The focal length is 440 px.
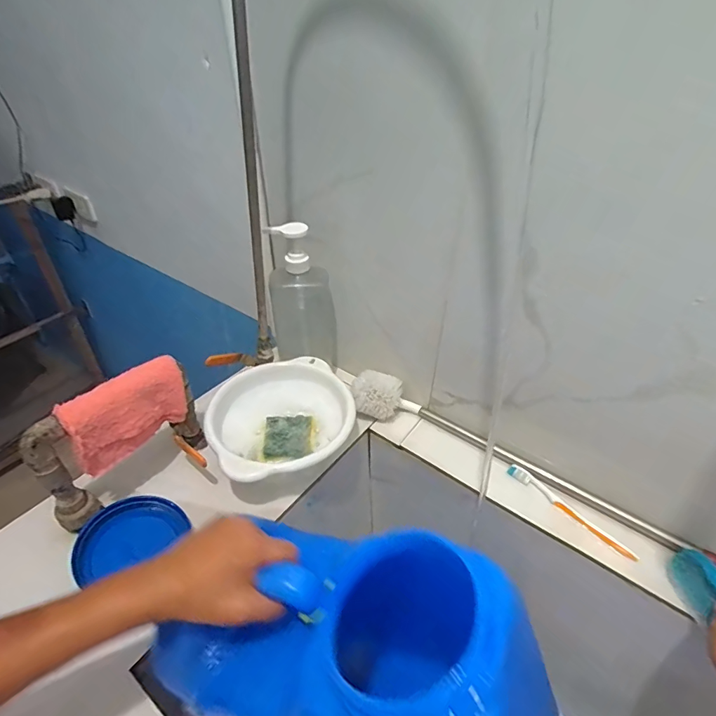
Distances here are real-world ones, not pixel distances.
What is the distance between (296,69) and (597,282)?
43.5 centimetres

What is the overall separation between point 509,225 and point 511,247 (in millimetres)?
24

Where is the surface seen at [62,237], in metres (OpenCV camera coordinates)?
(-0.807, -0.329, 1.192)

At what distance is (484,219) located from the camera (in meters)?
0.491

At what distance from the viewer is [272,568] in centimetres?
33.8

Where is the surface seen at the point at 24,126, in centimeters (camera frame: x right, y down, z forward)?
(-83.4, -57.9, 109.2)

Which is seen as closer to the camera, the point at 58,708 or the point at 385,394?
the point at 58,708

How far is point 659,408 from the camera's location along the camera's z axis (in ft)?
1.569

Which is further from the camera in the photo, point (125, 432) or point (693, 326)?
point (125, 432)

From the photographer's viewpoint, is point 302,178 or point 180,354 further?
point 180,354

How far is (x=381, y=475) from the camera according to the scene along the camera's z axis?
75.5 cm

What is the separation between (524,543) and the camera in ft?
2.264

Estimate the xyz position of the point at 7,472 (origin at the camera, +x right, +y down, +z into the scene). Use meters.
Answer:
(-1.184, 0.385, 1.472)

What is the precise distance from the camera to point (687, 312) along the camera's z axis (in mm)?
416

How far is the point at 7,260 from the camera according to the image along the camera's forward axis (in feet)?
5.196

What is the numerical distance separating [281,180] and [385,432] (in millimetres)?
421

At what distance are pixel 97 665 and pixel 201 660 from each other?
157 mm

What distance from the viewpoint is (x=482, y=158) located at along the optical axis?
471 millimetres

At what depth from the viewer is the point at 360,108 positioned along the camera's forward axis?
0.548 meters

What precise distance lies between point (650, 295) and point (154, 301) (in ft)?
4.697

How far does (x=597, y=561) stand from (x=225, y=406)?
20.97 inches

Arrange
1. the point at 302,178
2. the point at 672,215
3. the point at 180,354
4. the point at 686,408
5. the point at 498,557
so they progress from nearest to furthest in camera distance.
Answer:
the point at 672,215, the point at 686,408, the point at 302,178, the point at 498,557, the point at 180,354

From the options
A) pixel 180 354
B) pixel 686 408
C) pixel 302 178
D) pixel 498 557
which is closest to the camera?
pixel 686 408
